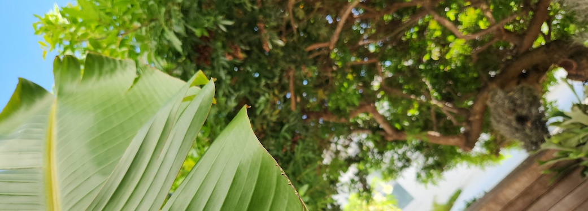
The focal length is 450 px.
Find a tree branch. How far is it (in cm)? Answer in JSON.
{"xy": [388, 126], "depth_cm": 262.4}
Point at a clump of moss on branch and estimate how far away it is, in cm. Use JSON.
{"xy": [519, 115], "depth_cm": 204.3}
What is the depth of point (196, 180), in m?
0.737
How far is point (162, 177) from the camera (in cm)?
71.6
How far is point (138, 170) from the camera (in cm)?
73.1
